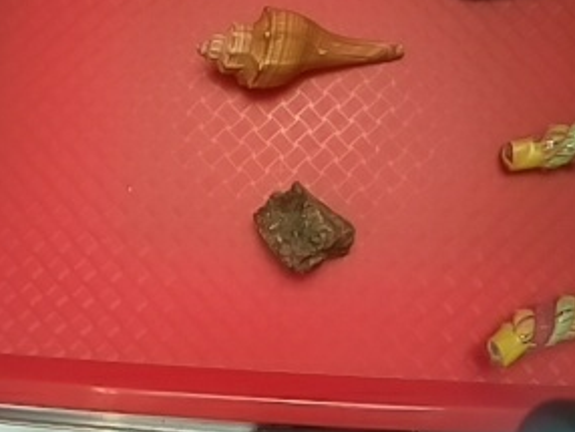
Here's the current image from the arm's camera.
* **the tan spiral shell near 288,51 ↔ the rough brown rock near 302,230 distance (meters):** 0.072
* **the tan spiral shell near 288,51 distance from viewpoint (meters):** 0.267
* **the spot at pixel 123,207 → the spot at pixel 63,346 length (meters):** 0.065
* **depth at the spot at pixel 107,159 (meters):** 0.284
* **the rough brown rock near 302,230 depth value (meters):** 0.272
* **depth of the spot at pixel 405,173 (meters):** 0.289
* **the spot at pixel 447,1 z-depth (meters):** 0.299
* **the spot at pixel 63,346 depth (from camera) (meters):** 0.275
